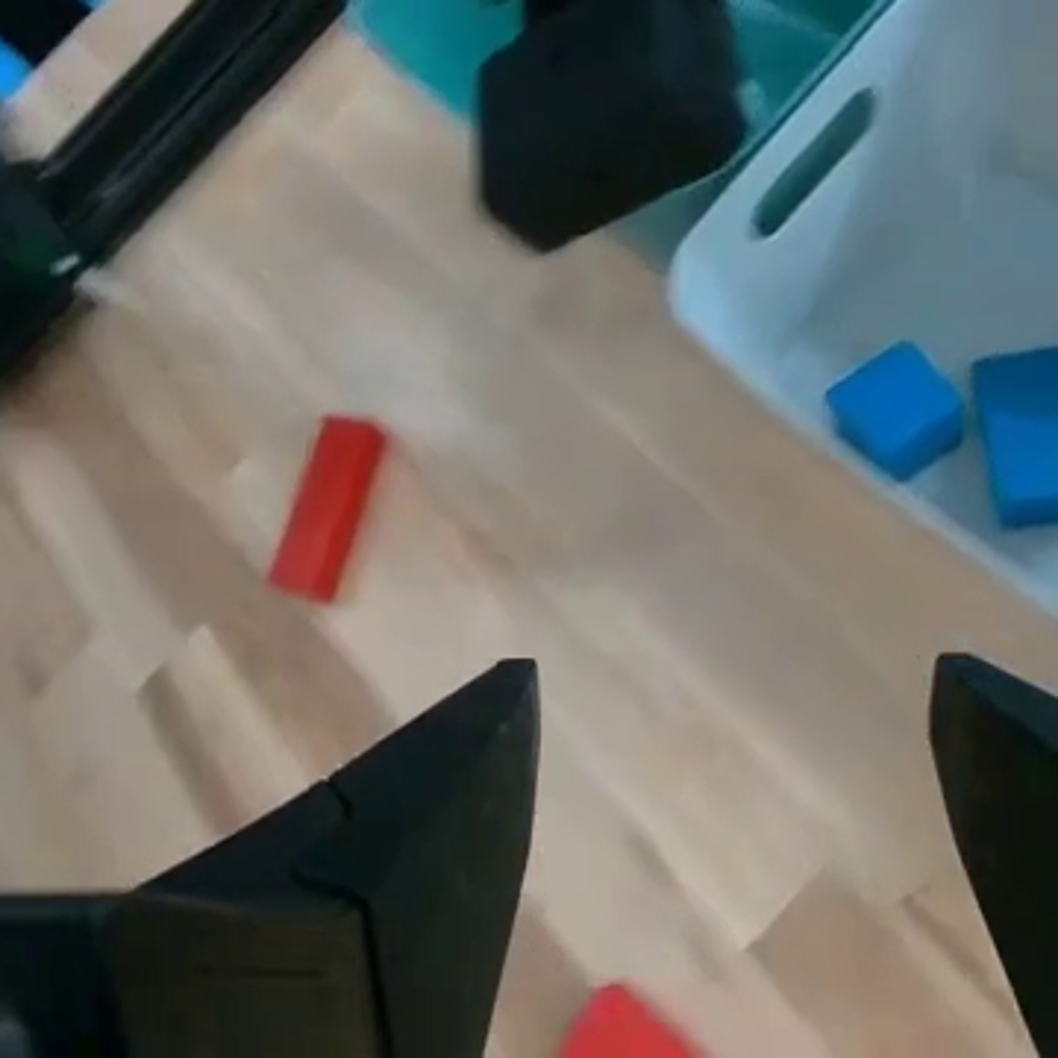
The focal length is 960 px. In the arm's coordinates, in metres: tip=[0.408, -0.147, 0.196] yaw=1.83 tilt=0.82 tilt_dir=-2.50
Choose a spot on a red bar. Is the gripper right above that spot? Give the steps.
Red bar: at (348, 451)
Spot straight below the gripper: (942, 831)
Gap right in the picture ≈ -0.215 m
Gap up in the picture ≈ 0.152 m
Picture right, in the arm's axes = (cos(yaw), sin(yaw)) = (cos(1.83), sin(1.83)) = (-0.256, 0.967)
Picture up, in the arm's axes = (-sin(yaw), cos(yaw)) = (-0.967, -0.256)
Move = gap right * picture right + gap up * picture up = -0.215 * (-0.256, 0.967) + 0.152 * (-0.967, -0.256) = (-0.092, -0.247) m
New position = tip + move = (0.408, -0.147) + (-0.092, -0.247) = (0.316, -0.394) m
Distance to move = sqrt((-0.092)^2 + (-0.247)^2) = 0.264 m
Lined up (within 0.02 m)? 0.264 >= 0.02, so no
